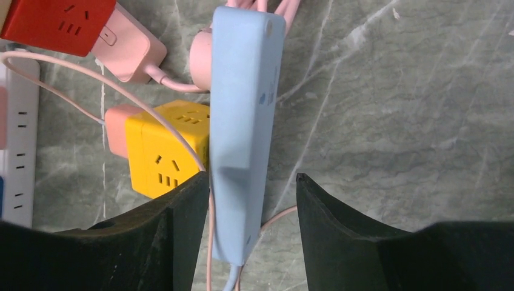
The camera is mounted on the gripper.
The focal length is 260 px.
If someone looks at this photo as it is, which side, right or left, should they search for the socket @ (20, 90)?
left
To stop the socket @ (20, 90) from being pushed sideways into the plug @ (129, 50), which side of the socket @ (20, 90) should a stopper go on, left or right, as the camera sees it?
right
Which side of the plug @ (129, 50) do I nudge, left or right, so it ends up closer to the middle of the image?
left
